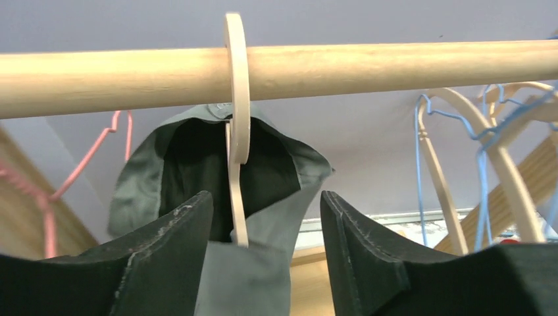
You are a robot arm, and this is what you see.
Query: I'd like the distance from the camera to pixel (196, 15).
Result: About 35.4 cm
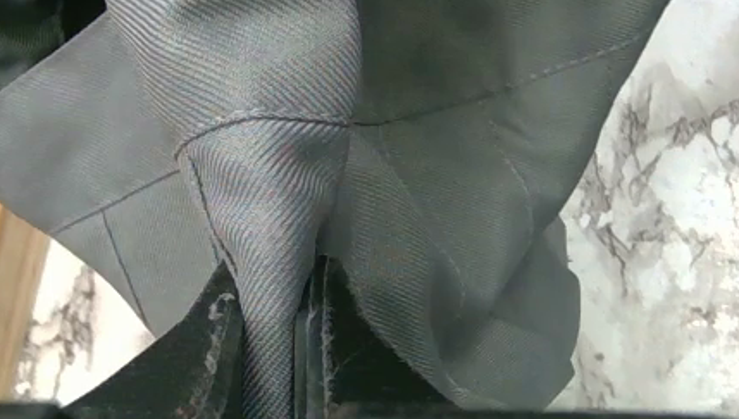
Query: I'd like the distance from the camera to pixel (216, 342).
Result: About 9.7 cm
